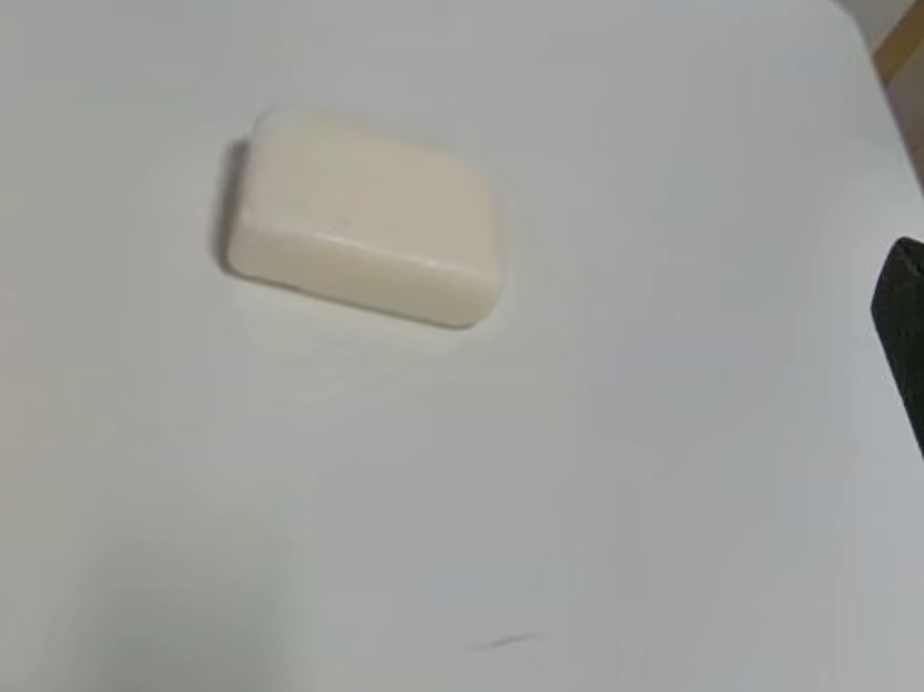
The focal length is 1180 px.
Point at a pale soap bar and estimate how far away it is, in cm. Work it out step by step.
Position in the image: (365, 224)
Opposite edges: (241, 185), (500, 249)
Size in the image = √((500 - 241)² + (249 - 185)²) = 267 px
True size ≈ 8.3 cm
Depth = focal length · true size / size in the image = 1180 · 8.3 / 267 = 36.7 cm
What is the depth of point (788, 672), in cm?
33.8
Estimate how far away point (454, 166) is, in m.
0.390
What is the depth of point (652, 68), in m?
0.513
